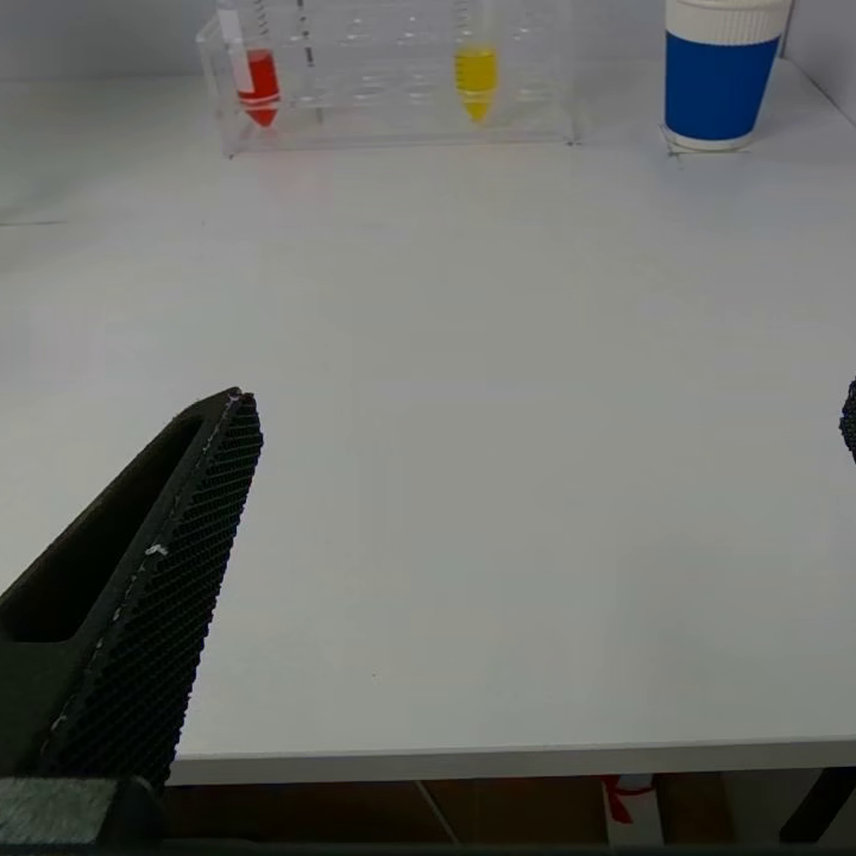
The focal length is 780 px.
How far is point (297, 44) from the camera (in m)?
0.64
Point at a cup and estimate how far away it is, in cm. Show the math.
Location: (727, 75)
Edge pixels: (666, 74), (770, 75)
Apparent size = √((770 - 666)² + (75 - 74)²) = 104 px
True size ≈ 6.1 cm
Distance from the camera = focal length × true size / apparent size = 780 × 6.1 / 104 = 45.8 cm
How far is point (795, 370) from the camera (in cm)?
33.2
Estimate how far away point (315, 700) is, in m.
0.23
